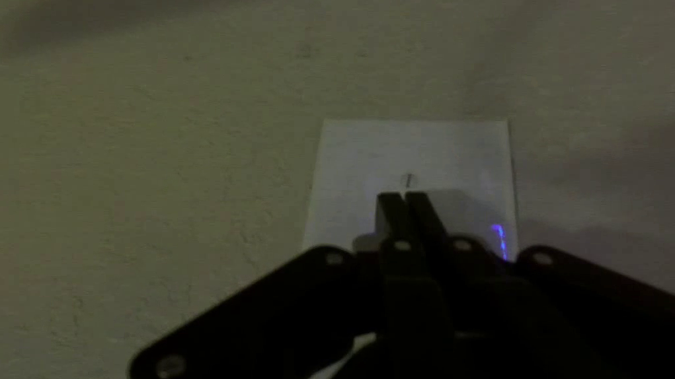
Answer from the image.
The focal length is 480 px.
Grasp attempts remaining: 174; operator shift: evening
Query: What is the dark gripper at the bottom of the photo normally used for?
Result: Grasping and holding objects
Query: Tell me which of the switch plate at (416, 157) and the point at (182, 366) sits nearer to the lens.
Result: point at (182, 366)
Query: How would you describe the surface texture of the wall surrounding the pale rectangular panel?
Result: Slightly rough and uneven
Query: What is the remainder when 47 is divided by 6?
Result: Five
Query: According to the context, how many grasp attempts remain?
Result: 174 grasp attempts
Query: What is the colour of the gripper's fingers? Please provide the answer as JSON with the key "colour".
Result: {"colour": "black"}
